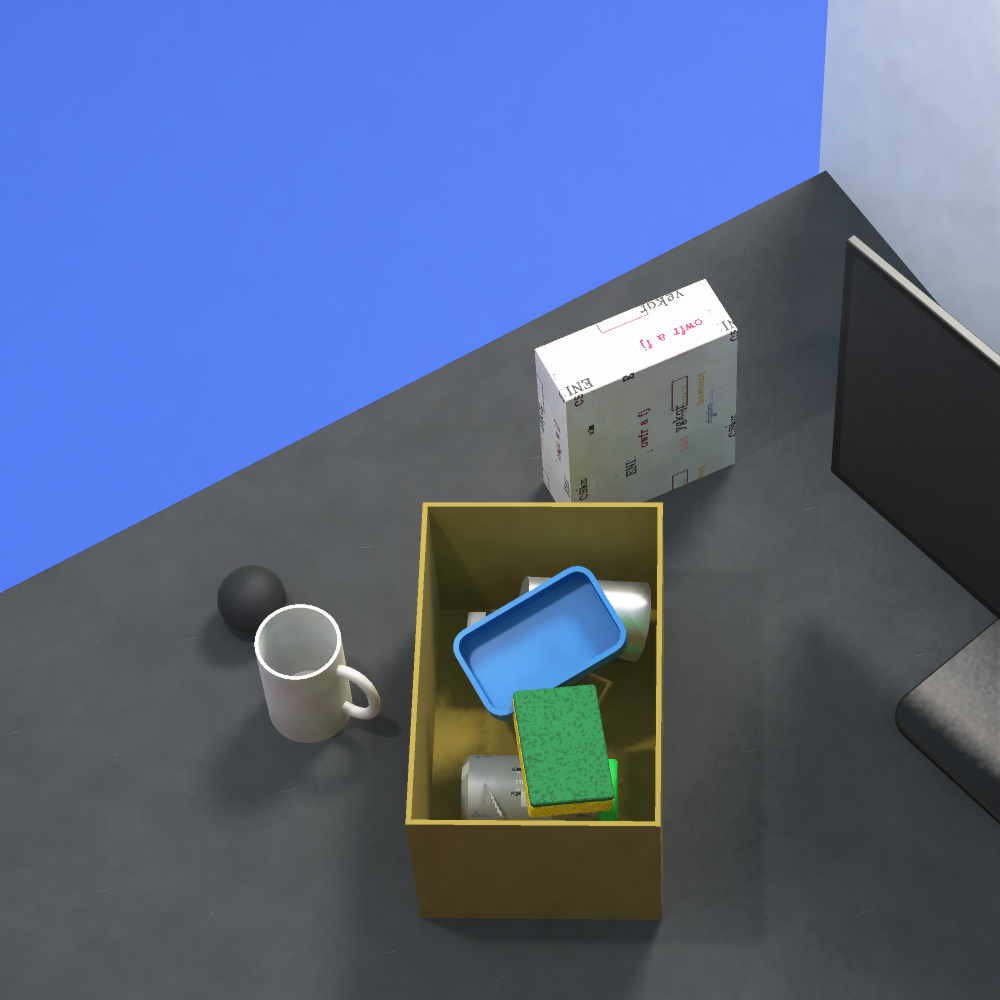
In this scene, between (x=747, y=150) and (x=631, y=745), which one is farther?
(x=747, y=150)

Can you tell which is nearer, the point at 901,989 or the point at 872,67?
the point at 901,989

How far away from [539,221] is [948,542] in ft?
4.831

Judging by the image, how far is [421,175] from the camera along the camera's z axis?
4.111 m

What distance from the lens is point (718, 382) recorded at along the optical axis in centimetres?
281.6

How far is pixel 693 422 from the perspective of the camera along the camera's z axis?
2.850 metres

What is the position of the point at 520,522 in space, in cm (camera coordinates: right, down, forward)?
(1.7, 1.9, 274.3)

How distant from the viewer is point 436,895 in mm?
2674

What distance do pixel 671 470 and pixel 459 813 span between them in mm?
372

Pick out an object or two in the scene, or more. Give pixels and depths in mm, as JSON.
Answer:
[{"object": "tray", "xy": [541, 640], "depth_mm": 2712}, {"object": "mug", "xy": [308, 675], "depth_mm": 2713}]

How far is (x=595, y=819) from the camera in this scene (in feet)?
8.868

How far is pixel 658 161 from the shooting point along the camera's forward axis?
13.466 feet

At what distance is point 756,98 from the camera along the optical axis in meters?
4.152

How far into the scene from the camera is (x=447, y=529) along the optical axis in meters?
2.756

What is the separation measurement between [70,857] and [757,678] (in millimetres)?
605

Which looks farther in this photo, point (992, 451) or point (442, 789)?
point (442, 789)

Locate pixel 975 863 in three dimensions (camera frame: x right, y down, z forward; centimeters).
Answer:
(39.4, 30.2, 271.3)

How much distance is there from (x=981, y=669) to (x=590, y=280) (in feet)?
4.311
